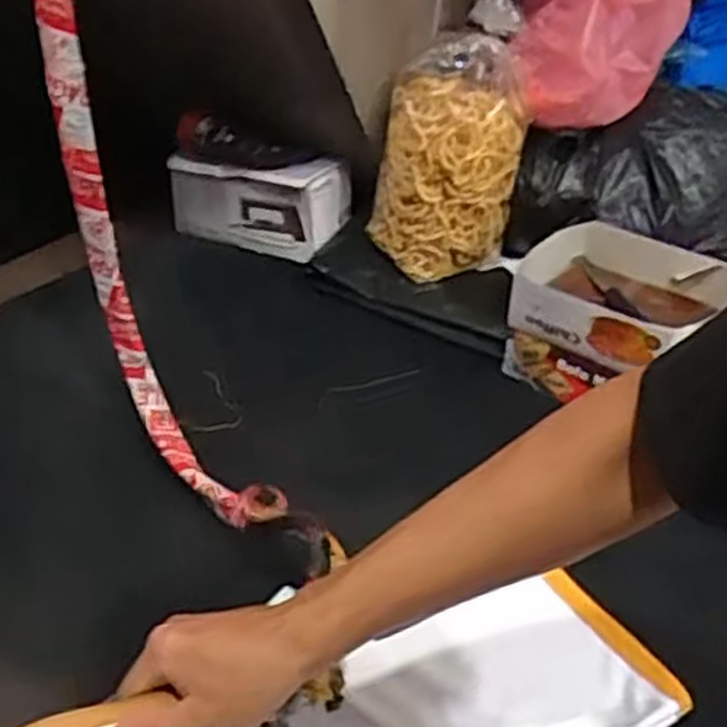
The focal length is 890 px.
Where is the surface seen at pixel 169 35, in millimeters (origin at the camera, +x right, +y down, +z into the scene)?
(-265, -447, 1205)

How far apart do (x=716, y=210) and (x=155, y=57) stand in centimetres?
77.0

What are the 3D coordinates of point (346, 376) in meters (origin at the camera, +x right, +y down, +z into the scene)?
(-0.021, 0.015, 1.027)

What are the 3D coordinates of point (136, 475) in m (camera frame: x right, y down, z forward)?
(-0.221, 0.109, 0.852)

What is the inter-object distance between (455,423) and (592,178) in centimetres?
38.1

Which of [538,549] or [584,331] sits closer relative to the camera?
[538,549]

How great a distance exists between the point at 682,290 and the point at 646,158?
195mm

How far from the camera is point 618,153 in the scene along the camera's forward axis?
115.1 centimetres

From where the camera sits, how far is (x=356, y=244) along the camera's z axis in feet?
4.004

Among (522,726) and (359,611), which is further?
(522,726)

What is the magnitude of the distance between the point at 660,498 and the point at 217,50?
1027 millimetres

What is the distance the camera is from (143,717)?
0.505 metres

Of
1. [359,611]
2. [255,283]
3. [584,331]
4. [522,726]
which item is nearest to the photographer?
[359,611]

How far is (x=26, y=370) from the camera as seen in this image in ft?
3.080

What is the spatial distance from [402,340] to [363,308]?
7.2 centimetres

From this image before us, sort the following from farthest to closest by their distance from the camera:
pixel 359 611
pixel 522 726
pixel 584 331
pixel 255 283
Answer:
pixel 255 283, pixel 584 331, pixel 522 726, pixel 359 611

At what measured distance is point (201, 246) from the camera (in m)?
1.228

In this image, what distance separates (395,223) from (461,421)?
0.306 metres

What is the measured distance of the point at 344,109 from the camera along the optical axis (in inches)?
45.85

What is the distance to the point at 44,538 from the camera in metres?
0.780

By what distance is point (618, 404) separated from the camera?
1.711 ft

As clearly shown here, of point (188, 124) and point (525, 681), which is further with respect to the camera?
point (188, 124)

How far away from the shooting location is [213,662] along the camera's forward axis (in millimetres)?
513
